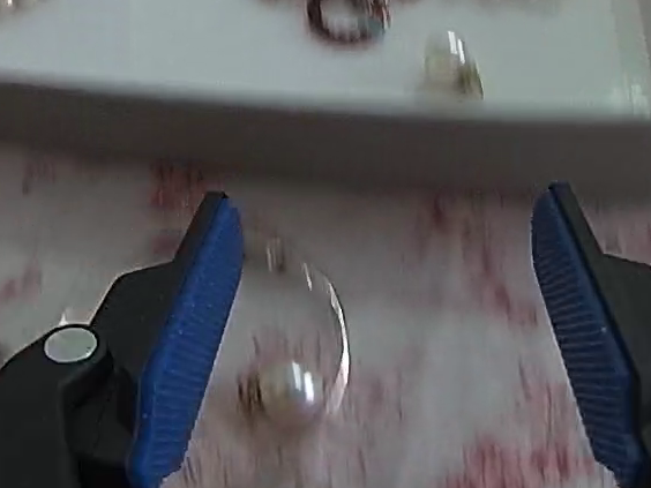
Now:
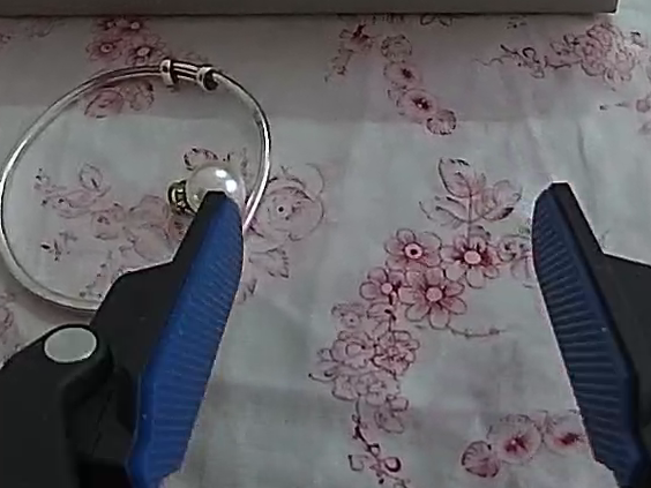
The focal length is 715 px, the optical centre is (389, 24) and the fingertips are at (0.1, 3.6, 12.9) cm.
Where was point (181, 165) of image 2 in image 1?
[250, 349]
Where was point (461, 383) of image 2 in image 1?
out of view
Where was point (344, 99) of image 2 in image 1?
[421, 288]
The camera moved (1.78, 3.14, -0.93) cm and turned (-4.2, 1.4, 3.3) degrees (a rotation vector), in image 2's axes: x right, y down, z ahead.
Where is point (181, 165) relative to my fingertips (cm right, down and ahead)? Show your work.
In image 1: (250, 349)
Lens distortion: too large to triangulate
Estimated depth ≈ 16.2 cm
Right of the camera ≈ -4.9 cm
Down from the camera ≈ 3.3 cm
From the fingertips = (right, down, depth) − fingertips = (-4.9, 3.3, 16.2) − (0.1, 3.6, 12.9) = (-5.0, -0.3, 3.3) cm
Between the fingers? no
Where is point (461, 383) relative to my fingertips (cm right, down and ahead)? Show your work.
In image 1: out of view, so can't triangulate
Estimated depth ≈ 12.1 cm
Right of the camera ≈ 1.3 cm
Down from the camera ≈ 6.7 cm
From the fingertips = (right, down, depth) − fingertips = (1.3, 6.7, 12.1) − (0.1, 3.6, 12.9) = (1.2, 3.1, -0.8) cm
Between the fingers? no
